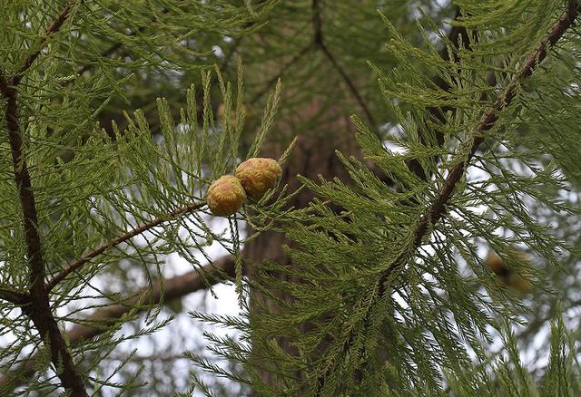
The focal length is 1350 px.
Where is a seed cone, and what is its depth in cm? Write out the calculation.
Pixel: (259, 176)
Endpoints: (241, 183), (280, 166)
Size in the image = √((280 − 241)² + (183 − 166)²) = 43 px
Physical size ≈ 2.3 cm
Distance = focal length × physical size / size in the image = 1350 × 2.3 / 43 = 72.2 cm
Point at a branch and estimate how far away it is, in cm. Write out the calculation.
Pixel: (119, 241)
Endpoints: (44, 286), (204, 201)
Size in the image = √((204 − 44)² + (286 − 201)²) = 181 px
Physical size ≈ 10.1 cm
Distance = focal length × physical size / size in the image = 1350 × 10.1 / 181 = 75.3 cm
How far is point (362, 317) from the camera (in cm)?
73.8
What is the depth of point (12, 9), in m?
0.668
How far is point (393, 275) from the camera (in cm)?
73.7
